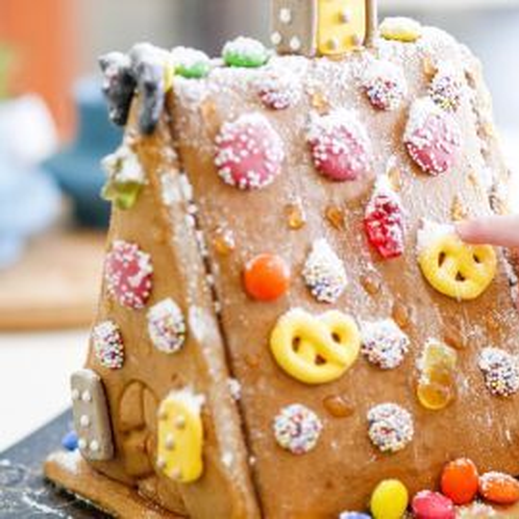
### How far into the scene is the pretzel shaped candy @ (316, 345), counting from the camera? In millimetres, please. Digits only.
726

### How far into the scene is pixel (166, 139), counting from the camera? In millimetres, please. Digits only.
722

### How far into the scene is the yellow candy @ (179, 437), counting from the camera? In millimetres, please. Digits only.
717

